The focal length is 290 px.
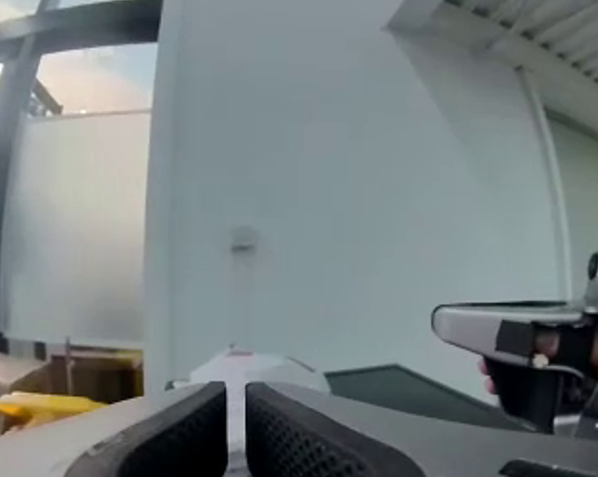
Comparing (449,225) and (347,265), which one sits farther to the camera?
(449,225)

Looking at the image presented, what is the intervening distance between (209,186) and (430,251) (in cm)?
97.8

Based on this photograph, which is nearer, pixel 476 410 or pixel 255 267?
pixel 476 410

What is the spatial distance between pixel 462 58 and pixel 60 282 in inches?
99.11

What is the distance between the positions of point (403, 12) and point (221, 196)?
1.373 m

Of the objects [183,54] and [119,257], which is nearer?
[183,54]

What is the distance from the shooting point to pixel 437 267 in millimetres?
1287

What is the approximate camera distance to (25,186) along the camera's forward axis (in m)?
1.084

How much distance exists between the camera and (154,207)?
0.966 meters

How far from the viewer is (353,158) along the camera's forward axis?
4.030 feet

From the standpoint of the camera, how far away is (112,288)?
3.849ft

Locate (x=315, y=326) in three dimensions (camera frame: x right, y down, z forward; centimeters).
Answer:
(6.9, 34.1, 111.7)

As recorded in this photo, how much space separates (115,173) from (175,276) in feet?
2.265

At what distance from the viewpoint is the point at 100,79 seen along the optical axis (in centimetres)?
126.0

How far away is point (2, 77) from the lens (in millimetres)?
998

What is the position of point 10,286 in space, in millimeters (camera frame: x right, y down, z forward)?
(-1433, 256, 1014)

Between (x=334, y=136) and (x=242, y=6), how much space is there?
31.54 inches

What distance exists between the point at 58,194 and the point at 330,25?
1.621m

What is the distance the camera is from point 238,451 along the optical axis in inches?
9.71

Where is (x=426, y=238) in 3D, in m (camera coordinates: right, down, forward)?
(0.565, 0.001, 1.284)

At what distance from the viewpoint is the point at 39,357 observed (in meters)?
1.034
